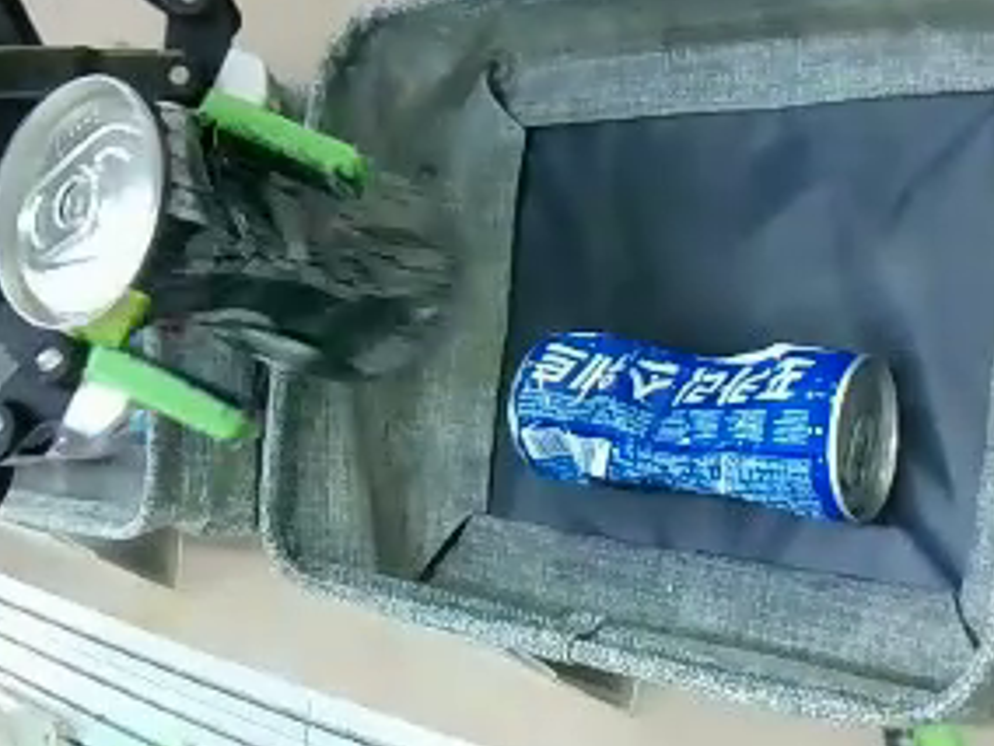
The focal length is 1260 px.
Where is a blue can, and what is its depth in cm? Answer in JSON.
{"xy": [782, 425], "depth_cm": 37.3}
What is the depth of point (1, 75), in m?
0.256
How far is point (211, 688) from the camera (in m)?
0.842
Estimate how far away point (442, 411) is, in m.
0.521
